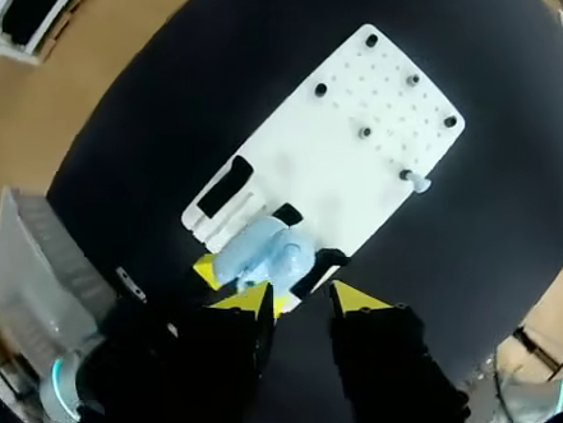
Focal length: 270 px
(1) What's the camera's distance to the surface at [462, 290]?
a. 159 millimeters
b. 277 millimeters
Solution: b. 277 millimeters
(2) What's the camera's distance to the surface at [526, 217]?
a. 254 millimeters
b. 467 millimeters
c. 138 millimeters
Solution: a. 254 millimeters
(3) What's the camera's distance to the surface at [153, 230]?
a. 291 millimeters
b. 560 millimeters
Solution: a. 291 millimeters
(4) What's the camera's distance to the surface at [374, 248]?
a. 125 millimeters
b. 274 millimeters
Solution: b. 274 millimeters
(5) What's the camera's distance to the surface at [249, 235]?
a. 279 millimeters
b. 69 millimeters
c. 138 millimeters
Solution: c. 138 millimeters
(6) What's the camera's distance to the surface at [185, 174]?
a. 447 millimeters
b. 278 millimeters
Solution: b. 278 millimeters
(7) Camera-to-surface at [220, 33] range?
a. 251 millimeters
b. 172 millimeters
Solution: a. 251 millimeters
